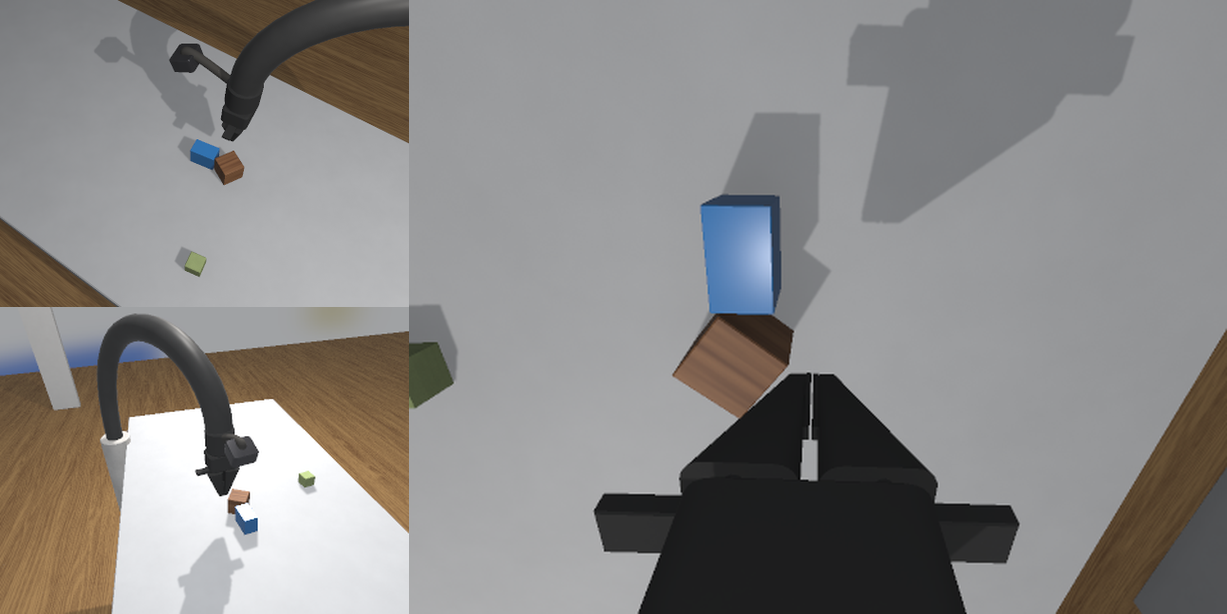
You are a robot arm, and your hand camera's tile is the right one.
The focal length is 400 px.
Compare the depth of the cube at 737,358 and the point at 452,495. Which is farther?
The point at 452,495 is farther.
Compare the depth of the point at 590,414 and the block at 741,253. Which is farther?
The point at 590,414 is farther.
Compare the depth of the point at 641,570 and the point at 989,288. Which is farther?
The point at 641,570 is farther.
